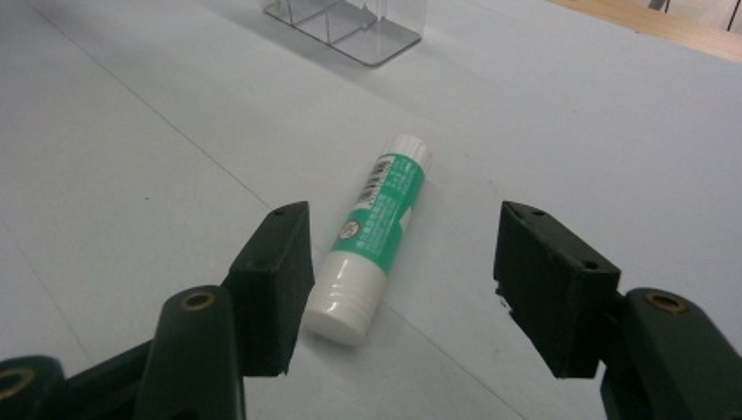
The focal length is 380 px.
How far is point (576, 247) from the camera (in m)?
0.072
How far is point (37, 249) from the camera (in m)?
0.173
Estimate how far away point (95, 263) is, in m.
0.169
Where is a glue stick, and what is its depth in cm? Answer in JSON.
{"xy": [354, 270], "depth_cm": 13.9}
